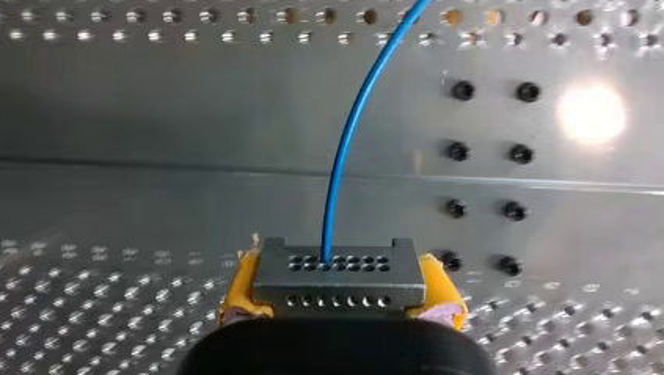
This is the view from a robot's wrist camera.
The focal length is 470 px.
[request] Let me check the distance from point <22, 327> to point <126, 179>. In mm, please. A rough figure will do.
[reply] 130 millimetres
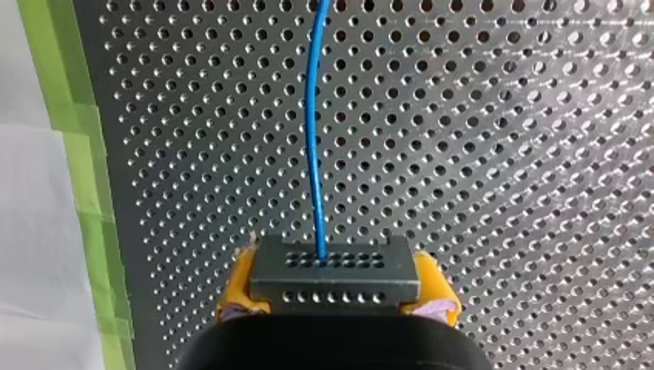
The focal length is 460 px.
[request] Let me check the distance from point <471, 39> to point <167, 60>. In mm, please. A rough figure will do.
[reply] 234 millimetres
